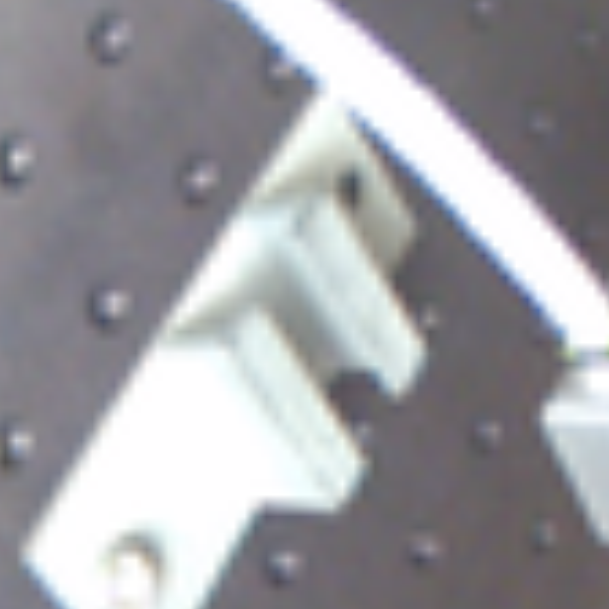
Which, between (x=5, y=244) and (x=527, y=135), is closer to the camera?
(x=5, y=244)

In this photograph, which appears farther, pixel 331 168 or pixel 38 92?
pixel 331 168

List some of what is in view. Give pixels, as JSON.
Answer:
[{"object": "cable", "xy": [277, 38]}]

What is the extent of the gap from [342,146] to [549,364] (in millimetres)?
69

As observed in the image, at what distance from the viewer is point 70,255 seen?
0.626 ft

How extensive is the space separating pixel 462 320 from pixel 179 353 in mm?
75

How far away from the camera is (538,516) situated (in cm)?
25.2

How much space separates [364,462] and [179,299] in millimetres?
47

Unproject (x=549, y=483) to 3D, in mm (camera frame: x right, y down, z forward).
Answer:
(56, 31, 254)

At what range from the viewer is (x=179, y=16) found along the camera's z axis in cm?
20.5

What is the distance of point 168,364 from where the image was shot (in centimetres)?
19.5

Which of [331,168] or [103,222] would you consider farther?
[331,168]

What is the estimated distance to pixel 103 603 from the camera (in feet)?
0.606

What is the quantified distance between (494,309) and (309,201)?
72 mm

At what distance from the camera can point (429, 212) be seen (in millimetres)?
237

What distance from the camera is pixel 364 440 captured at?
0.225 m

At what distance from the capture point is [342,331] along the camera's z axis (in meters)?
0.200

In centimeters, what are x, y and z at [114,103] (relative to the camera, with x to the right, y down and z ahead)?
(-3.3, -2.6, 19.7)
